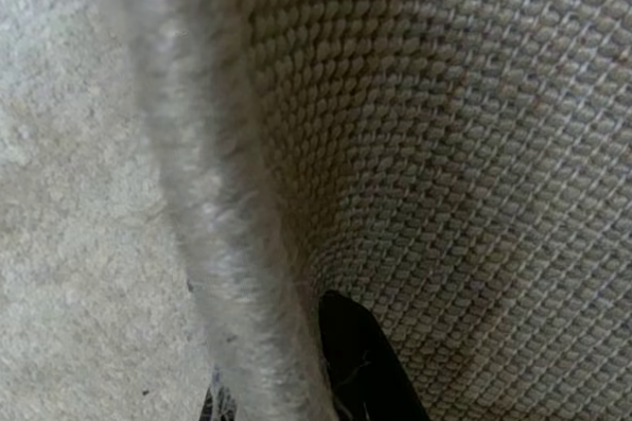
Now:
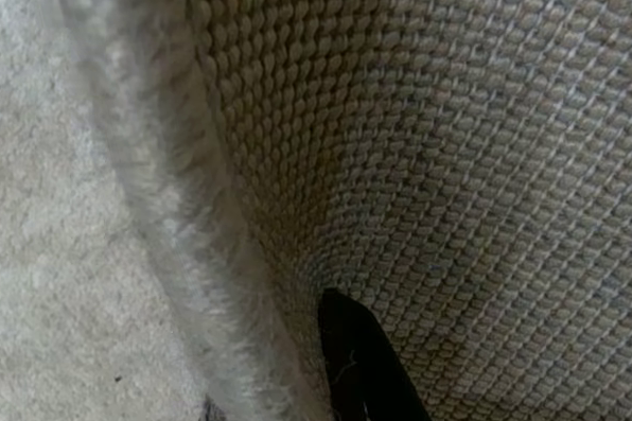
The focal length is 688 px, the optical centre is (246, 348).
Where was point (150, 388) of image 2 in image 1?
[176, 402]
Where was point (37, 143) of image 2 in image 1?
[75, 167]
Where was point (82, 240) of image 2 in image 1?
[115, 259]
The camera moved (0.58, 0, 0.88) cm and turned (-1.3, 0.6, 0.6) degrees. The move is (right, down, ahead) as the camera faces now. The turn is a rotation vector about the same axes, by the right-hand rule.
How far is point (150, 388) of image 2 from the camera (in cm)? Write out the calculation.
In image 1: (176, 402)
Lens distortion: small
Without the rotation = (176, 402) rotated by (1.3, -0.6, -0.6) degrees = (169, 387)
Shift in x = 169 - 150 = 19 px
Pixels from centre = 169 - 246 = -77 px
Depth = (focal length × move right - pixels from centre × move ahead) / shift = (688 × 0.58 - (-77) × 0.88) / 19 = (399.04 - (-67.76)) / 19 = 466.8 / 19 = 24.6 cm
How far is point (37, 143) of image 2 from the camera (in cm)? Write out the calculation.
In image 1: (75, 167)
Lens distortion: small
Without the rotation = (75, 167) rotated by (1.3, -0.6, -0.6) degrees = (64, 152)
Shift in x = 64 - 37 = 27 px
Pixels from centre = 64 - 246 = -182 px
Depth = (focal length × move right - pixels from centre × move ahead) / shift = (688 × 0.58 - (-182) × 0.88) / 27 = (399.04 - (-160.16)) / 27 = 559.2 / 27 = 20.7 cm
